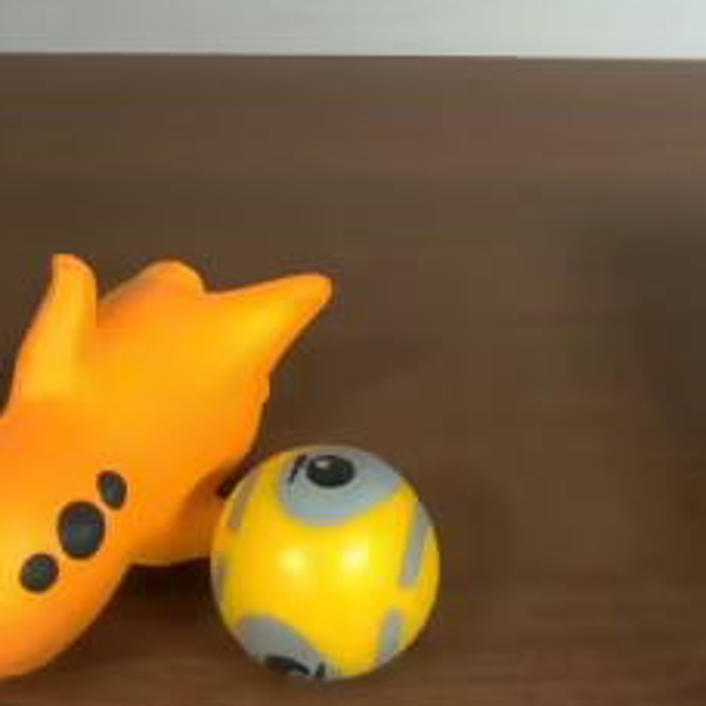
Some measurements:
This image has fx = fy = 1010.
- If the arm must approach the yellow toy @ (323, 555) from the side without crossing over the orange toy @ (66, 496) in the image, should it come from the left or right?
- right
- If the yellow toy @ (323, 555) started tipping sideways toward the orange toy @ (66, 496), which side of the yellow toy @ (323, 555), left or right as the camera sees it, would need a brace?
- left
